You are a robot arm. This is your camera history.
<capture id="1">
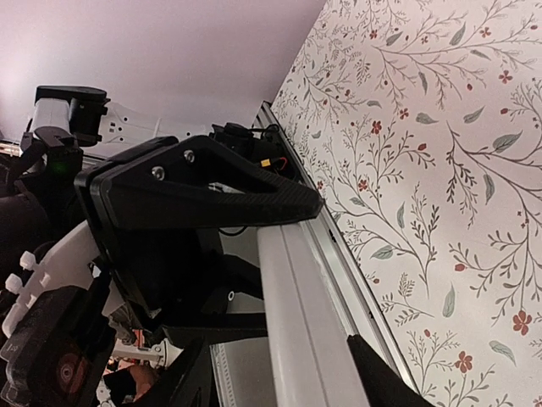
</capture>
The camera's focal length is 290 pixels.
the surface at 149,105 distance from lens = 25.6 in.
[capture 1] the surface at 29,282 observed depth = 3.4 in.
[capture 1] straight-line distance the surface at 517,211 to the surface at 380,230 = 6.2 in.
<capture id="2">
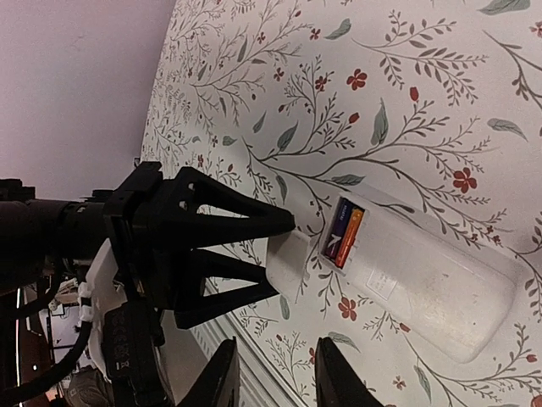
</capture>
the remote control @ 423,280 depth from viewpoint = 5.5 in.
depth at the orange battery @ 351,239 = 7.2 in.
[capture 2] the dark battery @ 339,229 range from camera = 7.6 in.
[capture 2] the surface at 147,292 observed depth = 6.2 in.
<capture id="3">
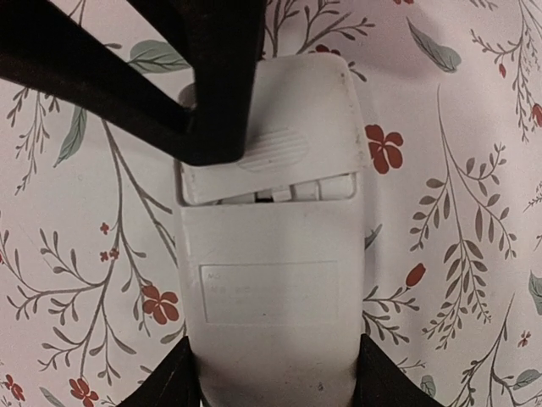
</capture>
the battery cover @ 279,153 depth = 2.9 in.
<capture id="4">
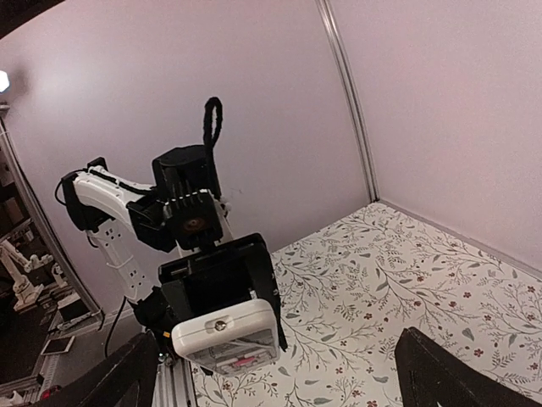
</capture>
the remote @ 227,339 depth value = 5.0 in.
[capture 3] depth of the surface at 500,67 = 3.6 in.
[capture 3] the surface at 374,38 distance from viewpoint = 3.6 in.
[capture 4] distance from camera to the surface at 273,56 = 30.3 in.
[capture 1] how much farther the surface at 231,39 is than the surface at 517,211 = 16.3 in.
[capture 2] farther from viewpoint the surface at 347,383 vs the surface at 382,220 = The surface at 382,220.
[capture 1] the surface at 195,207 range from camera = 4.0 in.
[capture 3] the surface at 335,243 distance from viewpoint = 2.9 in.
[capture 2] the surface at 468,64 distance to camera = 5.1 in.
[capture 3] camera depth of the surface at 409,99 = 3.6 in.
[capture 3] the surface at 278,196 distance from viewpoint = 2.9 in.
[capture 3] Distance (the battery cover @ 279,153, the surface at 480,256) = 3.7 in.
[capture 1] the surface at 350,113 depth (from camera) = 15.8 in.
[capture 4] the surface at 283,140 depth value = 33.6 in.
